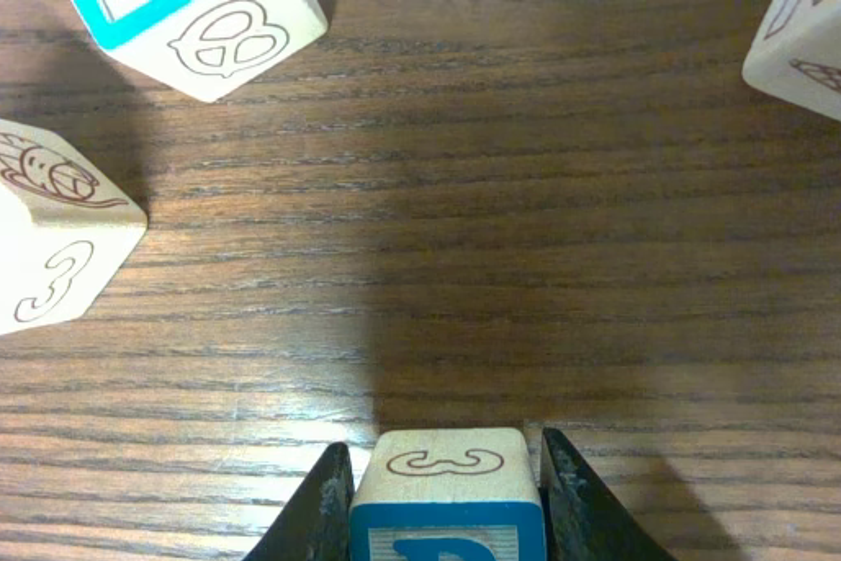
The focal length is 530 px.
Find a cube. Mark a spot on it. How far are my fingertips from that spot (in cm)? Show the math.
Where the fingertips would meet: pixel (430, 486), depth ≈ 9.5 cm
Cube: pixel (445, 512), depth ≈ 7.9 cm
Forward = object depth − fingertip depth = 7.9 − 9.5 = -1.6 cm
Right of the fingertips ≈ 0.2 cm
Down from the fingertips ≈ -0.2 cm
Total distance = √(forward² + right² + down²) = √((-1.6)² + 0.2² + (-0.2)²) = 1.6 cm
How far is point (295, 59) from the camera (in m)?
0.105
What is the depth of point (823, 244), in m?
0.099
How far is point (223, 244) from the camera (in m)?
0.110
